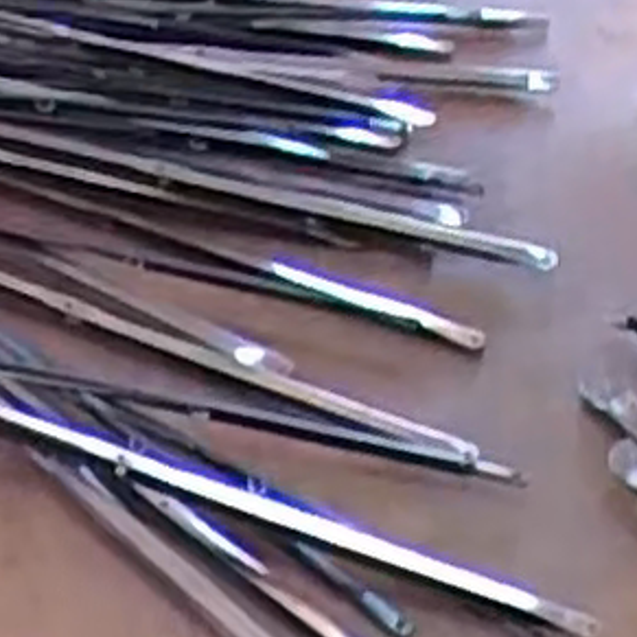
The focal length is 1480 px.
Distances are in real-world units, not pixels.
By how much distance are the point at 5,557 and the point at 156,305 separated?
6.8cm

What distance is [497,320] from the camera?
31.9 centimetres

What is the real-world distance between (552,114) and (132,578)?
0.17 m

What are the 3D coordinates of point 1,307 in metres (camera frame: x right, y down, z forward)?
(-0.067, -0.003, 0.323)

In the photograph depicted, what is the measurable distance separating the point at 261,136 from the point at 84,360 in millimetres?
80

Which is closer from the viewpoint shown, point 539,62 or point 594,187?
point 594,187

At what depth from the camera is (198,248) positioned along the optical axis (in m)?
0.34

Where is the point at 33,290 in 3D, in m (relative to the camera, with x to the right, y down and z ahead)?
(-0.061, -0.006, 0.326)

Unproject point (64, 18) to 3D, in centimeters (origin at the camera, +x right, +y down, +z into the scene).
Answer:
(-6.5, -7.8, 38.9)

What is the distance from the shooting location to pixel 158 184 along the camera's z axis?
34.7 cm

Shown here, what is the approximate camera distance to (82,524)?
0.28 m

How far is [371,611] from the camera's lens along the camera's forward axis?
0.27 metres

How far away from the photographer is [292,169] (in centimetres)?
35.5

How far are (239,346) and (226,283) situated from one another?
18 mm

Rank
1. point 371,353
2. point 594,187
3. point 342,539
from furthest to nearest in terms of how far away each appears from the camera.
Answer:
point 594,187
point 371,353
point 342,539

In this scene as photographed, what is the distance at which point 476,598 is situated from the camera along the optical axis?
264 mm

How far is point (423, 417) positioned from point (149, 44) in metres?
0.14

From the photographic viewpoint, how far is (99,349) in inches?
12.31

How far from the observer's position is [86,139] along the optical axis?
1.165ft

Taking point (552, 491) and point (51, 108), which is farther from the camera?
point (51, 108)

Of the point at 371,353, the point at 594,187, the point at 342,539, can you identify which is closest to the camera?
the point at 342,539

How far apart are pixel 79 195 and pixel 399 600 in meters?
0.13
